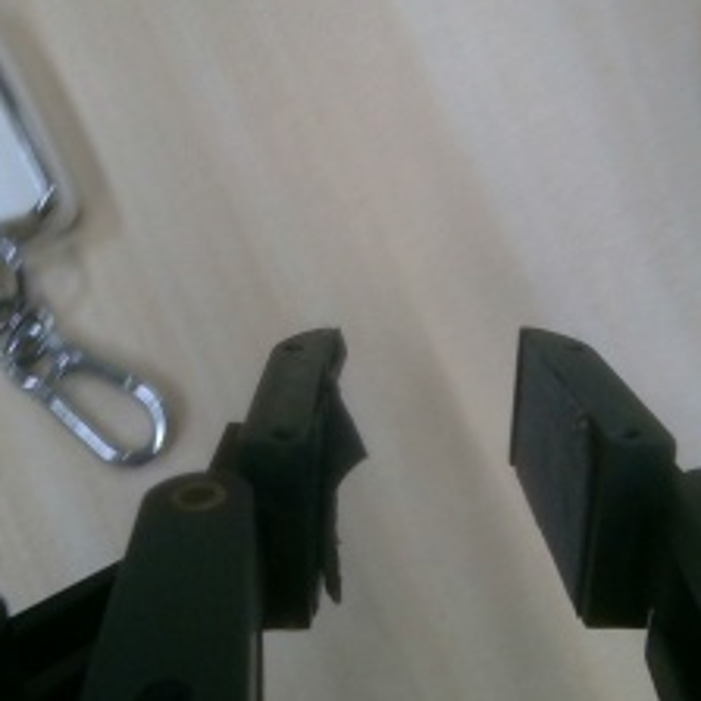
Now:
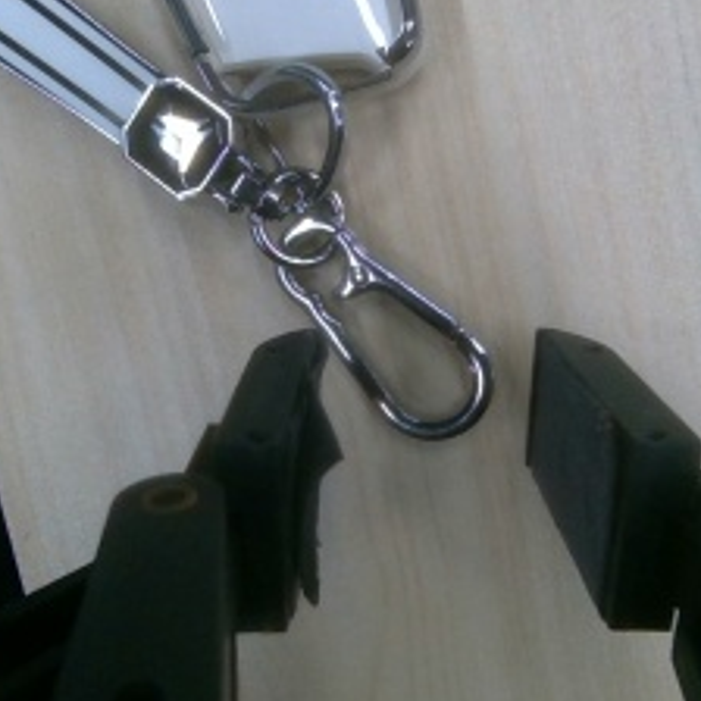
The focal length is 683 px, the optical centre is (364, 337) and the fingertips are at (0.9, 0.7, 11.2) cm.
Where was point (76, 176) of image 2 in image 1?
out of view
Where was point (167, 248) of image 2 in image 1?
out of view
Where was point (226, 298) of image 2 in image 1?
out of view
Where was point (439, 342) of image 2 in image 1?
[137, 397]
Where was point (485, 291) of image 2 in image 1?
[160, 354]
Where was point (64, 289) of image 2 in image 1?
out of view
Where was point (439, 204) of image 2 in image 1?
[115, 301]
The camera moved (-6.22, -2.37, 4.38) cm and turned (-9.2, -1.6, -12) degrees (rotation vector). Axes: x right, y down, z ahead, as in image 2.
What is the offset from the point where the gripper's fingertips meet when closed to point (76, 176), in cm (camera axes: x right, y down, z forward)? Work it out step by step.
Same point in image 1: out of view, so can't triangulate
Depth: about 12.5 cm
Right of the camera = (x - centre x) * depth / focal length = (76 - 364) * 12.5 / 683 = -5.3 cm
Down from the camera = (y - centre y) * depth / focal length = (176 - 337) * 12.5 / 683 = -2.9 cm
From the fingertips = (right, down, depth) - fingertips = (-5.3, -2.9, 12.5) - (0.9, 0.7, 11.2) = (-6.2, -3.6, 1.3) cm
Would the fingertips close on that exact spot? no
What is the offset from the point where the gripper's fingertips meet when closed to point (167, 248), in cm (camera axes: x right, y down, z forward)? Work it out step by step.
Same point in image 1: out of view, so can't triangulate
Depth: about 12.5 cm
Right of the camera = (x - centre x) * depth / focal length = (167 - 364) * 12.5 / 683 = -3.6 cm
Down from the camera = (y - centre y) * depth / focal length = (248 - 337) * 12.5 / 683 = -1.6 cm
From the fingertips = (right, down, depth) - fingertips = (-3.6, -1.6, 12.5) - (0.9, 0.7, 11.2) = (-4.5, -2.3, 1.3) cm
Would the fingertips close on that exact spot? no
